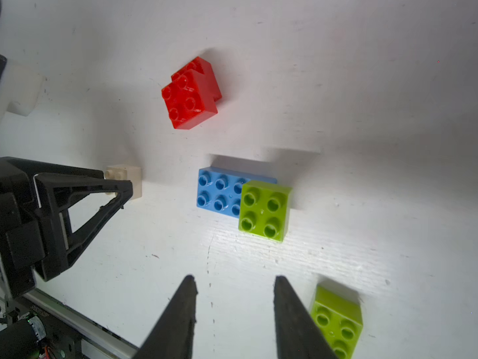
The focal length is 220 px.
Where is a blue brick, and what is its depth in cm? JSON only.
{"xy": [219, 190], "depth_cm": 17.3}
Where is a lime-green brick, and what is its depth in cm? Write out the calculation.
Pixel: (263, 218)
Edges: (240, 207), (288, 214)
Size in the image = sqrt((288 - 240)**2 + (214 - 207)**2) = 49 px
Actual size ~ 3.2 cm
Depth = focal length * actual size / size in the image = 220 * 3.2 / 49 = 14.4 cm
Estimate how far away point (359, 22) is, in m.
0.147
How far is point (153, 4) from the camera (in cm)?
20.9
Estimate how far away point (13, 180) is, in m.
0.150
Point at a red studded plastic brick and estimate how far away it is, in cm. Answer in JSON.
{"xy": [191, 94], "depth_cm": 16.3}
